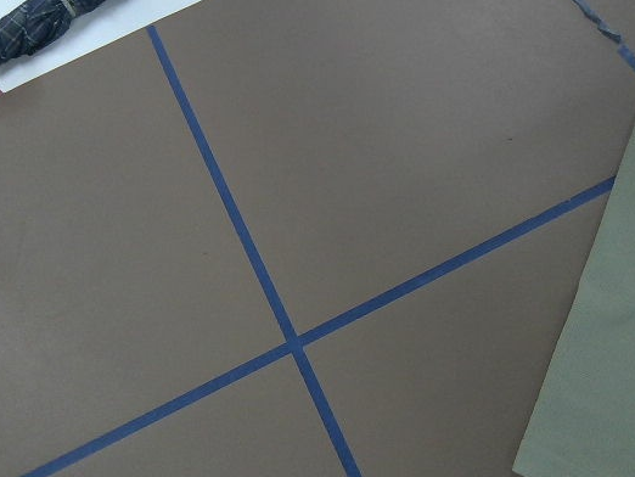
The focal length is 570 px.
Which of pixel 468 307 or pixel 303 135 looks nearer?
pixel 468 307

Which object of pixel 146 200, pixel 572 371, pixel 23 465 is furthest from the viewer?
pixel 146 200

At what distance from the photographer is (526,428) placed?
428 millimetres

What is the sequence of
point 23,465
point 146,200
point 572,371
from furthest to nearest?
point 146,200 → point 23,465 → point 572,371

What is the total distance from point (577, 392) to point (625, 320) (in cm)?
7.1

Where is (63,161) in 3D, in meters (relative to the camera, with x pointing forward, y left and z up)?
(0.577, 0.259, 0.079)

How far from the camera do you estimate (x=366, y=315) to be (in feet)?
1.57

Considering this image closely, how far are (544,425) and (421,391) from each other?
0.305ft

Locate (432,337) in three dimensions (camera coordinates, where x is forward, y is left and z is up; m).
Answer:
(0.463, -0.094, -0.081)

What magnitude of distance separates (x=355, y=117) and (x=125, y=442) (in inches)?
13.96

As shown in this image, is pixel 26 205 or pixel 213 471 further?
pixel 26 205

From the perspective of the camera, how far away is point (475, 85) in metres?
0.55

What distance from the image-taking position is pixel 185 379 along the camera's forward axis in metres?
0.48

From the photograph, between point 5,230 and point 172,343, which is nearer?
point 172,343

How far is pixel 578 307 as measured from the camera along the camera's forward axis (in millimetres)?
456

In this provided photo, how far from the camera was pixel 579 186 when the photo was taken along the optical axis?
493mm

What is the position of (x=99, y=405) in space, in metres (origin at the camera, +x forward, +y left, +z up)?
(0.479, 0.184, -0.141)

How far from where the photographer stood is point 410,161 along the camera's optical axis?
52.5 cm

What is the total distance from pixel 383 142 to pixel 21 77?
1.727ft

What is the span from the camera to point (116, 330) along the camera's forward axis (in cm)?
50.2

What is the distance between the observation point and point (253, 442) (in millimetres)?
452

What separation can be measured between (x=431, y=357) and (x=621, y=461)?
5.97 inches

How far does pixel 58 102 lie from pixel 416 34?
0.39 m
